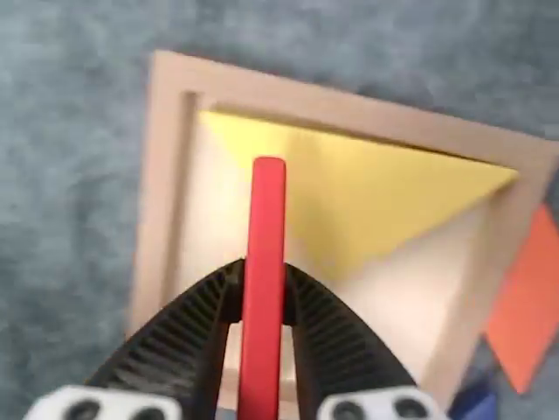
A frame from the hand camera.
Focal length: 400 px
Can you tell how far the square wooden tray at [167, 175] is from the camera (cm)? The square wooden tray at [167, 175] sits about 14.0 centimetres away.
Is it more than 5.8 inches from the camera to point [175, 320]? No
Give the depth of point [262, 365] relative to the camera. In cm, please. 10.0 centimetres.
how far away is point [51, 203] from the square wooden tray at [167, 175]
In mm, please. Around 50 millimetres.
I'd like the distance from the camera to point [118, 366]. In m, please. Approximately 0.083 metres.
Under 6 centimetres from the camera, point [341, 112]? No
